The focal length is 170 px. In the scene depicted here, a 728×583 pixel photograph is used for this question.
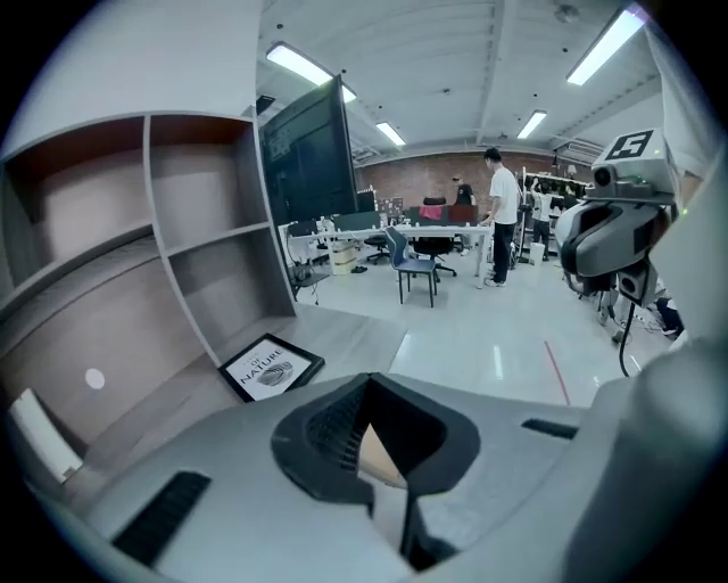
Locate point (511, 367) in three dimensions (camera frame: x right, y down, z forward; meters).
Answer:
(1.027, 0.546, 0.919)

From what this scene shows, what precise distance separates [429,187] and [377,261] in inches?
96.33

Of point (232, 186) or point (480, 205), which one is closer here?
point (232, 186)

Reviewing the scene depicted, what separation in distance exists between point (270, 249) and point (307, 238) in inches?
112.68

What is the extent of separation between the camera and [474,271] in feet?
7.988

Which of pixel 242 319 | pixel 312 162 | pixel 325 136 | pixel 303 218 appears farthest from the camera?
pixel 303 218

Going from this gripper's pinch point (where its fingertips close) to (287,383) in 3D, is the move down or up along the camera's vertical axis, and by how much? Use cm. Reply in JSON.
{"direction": "down", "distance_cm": 11.3}

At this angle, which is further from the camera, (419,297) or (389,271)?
(389,271)

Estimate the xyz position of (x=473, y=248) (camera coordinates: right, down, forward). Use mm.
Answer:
(2552, -935, 3546)

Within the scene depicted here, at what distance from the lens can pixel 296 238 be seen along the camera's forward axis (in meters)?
3.173

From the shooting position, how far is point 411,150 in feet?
11.586

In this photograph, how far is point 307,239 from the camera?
3230 mm

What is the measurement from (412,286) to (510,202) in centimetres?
156.2

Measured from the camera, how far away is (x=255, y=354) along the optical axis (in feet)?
1.111

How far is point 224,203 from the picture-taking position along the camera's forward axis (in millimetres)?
371

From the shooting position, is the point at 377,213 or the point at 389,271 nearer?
the point at 377,213

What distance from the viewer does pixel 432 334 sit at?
4.583 feet

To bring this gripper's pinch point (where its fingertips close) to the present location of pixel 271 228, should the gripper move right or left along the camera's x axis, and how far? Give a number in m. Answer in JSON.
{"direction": "left", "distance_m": 0.246}

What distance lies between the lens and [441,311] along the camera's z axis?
5.476 feet

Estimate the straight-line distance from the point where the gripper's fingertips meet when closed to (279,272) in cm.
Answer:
43.2

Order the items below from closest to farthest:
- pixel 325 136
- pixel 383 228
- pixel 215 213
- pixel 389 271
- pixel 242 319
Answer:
pixel 215 213
pixel 242 319
pixel 325 136
pixel 383 228
pixel 389 271

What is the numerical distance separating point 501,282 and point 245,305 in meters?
2.626

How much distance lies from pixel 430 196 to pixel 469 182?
3.366 ft

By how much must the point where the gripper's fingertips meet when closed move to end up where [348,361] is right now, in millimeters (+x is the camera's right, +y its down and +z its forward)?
(-37, 87, 206)

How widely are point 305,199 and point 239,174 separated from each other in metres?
0.507

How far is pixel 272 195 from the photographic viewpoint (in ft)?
2.967

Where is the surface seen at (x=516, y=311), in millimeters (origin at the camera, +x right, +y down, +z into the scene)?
(1578, 232, 1421)
